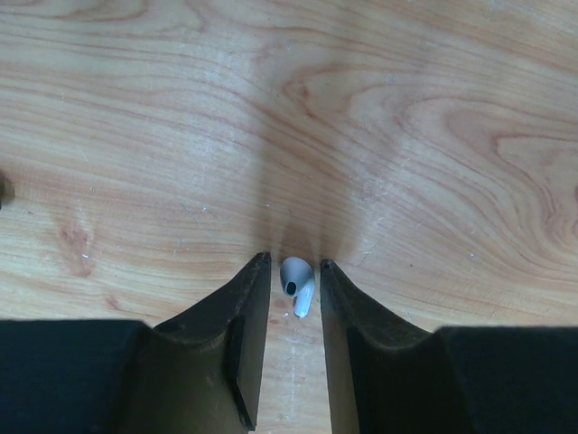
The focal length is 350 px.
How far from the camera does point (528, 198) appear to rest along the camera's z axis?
0.14 metres

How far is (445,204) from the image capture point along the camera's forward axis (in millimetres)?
137

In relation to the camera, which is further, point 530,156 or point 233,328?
point 530,156

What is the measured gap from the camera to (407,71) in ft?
0.38

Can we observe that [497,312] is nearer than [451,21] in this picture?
No

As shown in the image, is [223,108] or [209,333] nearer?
[209,333]

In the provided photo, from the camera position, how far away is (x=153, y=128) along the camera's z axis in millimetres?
126

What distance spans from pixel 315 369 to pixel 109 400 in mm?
164

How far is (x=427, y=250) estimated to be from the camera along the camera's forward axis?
147 mm

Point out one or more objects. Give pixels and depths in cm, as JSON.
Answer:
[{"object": "white earbud", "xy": [296, 282], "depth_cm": 14.5}]

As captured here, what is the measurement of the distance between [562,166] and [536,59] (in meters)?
0.04

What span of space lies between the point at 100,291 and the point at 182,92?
0.329ft

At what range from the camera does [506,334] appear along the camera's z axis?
34 millimetres

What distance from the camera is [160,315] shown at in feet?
0.55

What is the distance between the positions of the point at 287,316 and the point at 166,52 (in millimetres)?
118

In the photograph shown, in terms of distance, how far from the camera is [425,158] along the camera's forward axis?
0.423ft

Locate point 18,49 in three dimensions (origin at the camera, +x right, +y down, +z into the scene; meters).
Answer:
(-0.091, -0.056, 0.114)

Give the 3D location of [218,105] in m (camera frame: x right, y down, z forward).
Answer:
(-0.026, -0.040, 0.121)
